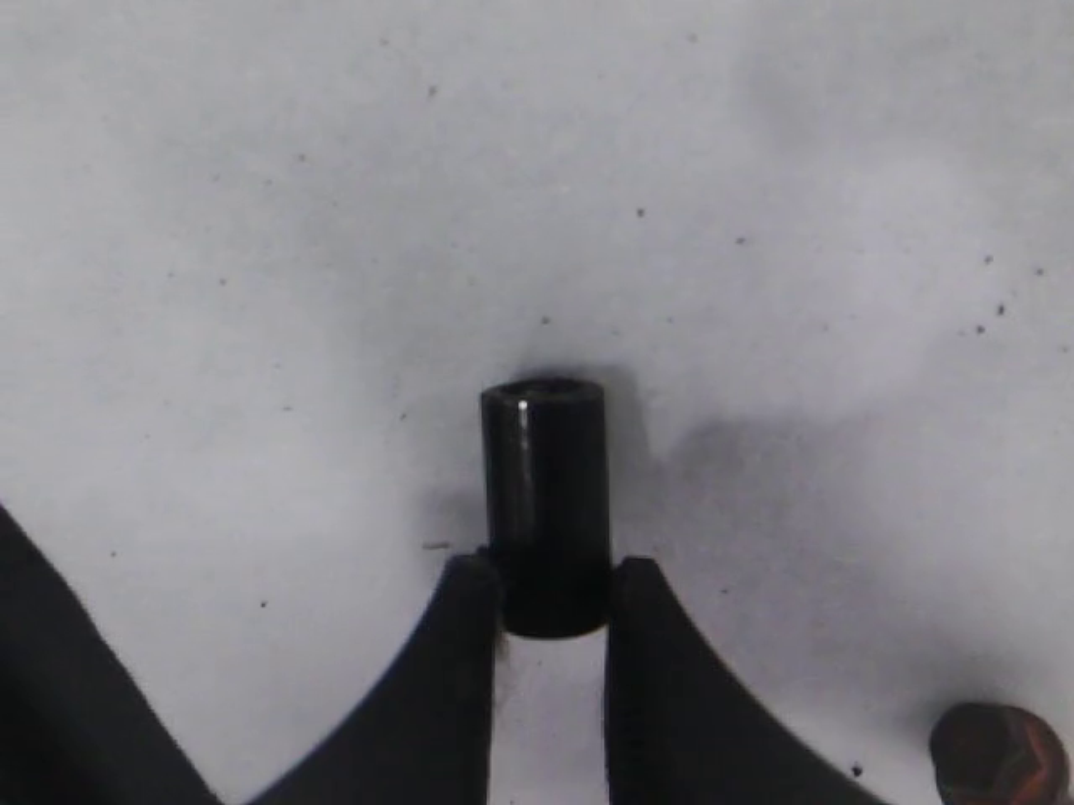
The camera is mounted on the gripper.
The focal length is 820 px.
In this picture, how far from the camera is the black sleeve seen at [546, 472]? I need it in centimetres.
11.1cm.
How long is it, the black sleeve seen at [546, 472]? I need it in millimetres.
36mm.
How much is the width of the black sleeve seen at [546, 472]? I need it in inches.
0.7in.
